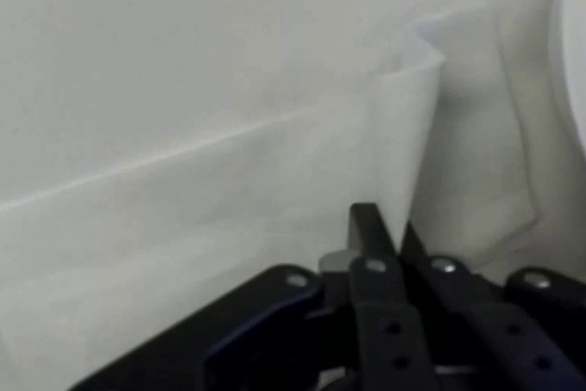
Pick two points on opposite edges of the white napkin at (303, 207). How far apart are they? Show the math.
True size ≈ 17.3 cm
Edges: (4, 336), (515, 116)
Size in pixels = √((515 − 4)² + (336 − 116)²) = 556 px
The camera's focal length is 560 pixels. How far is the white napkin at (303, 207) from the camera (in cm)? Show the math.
Distance from the camera = focal length × true size ÷ size in pixels = 560 × 17.3 ÷ 556 = 17.4 cm
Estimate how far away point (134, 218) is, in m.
0.171
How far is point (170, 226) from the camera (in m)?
0.173
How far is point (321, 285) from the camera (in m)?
0.122
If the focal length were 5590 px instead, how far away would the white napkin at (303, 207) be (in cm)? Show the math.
Distance from the camera = focal length × true size ÷ size in pixels = 5590 × 17.3 ÷ 556 = 173.9 cm
